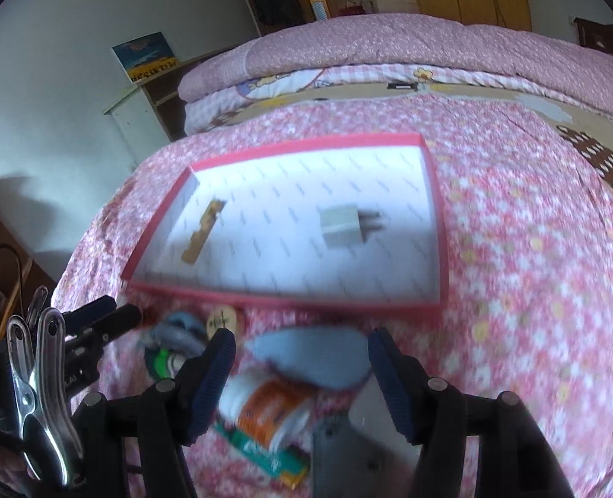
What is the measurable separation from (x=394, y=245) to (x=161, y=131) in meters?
1.438

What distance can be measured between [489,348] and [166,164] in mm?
594

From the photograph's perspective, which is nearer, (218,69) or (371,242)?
(371,242)

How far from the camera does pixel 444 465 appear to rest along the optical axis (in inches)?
1.55

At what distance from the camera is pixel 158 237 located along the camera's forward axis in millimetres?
268

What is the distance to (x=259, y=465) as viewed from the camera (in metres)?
0.120

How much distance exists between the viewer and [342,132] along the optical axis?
0.355 meters

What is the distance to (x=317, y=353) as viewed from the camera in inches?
6.03

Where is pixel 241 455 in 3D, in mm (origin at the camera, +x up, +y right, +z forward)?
(-136, -43, 133)

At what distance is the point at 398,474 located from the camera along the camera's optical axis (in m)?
0.106

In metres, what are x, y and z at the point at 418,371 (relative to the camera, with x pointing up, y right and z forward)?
(-0.041, 0.038, 0.078)

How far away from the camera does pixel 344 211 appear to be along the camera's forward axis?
0.630 feet

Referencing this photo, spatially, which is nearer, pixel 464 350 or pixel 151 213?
pixel 464 350

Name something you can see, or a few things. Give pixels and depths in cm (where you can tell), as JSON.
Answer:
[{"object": "wooden notched block", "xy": [204, 232], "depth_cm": 25.2}, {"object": "pink-rimmed tray", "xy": [290, 298]}, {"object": "green packet", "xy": [260, 449]}, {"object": "orange-and-white jar", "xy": [268, 410], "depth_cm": 11.6}, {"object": "white plug adapter", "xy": [342, 229], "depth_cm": 18.5}]

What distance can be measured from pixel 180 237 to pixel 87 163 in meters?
1.413

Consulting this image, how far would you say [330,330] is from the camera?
0.522ft

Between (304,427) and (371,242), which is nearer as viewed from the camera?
(304,427)

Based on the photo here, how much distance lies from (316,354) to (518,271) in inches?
6.28
